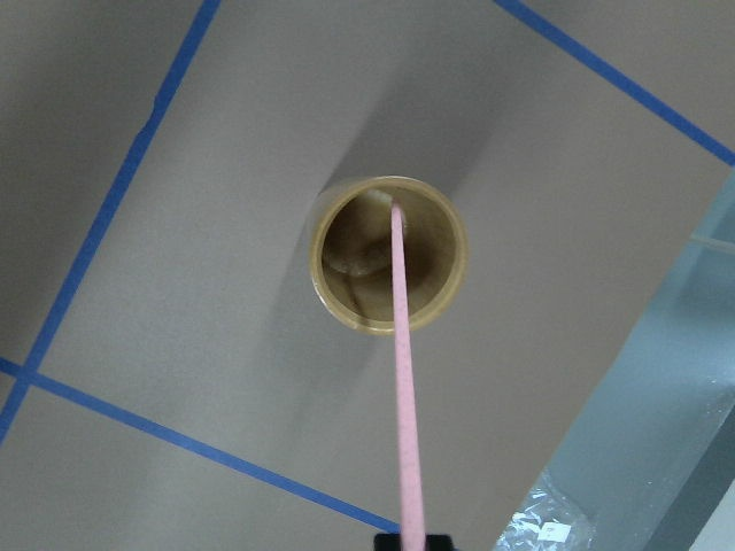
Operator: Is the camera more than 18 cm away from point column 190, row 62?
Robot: Yep.
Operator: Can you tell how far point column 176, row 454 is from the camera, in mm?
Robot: 406
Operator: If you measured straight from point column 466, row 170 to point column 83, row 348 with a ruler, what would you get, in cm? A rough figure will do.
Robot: 31
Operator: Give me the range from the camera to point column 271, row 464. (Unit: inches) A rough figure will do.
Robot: 17
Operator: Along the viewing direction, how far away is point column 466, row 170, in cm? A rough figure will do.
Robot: 39
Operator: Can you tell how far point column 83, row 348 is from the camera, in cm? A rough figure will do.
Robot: 38
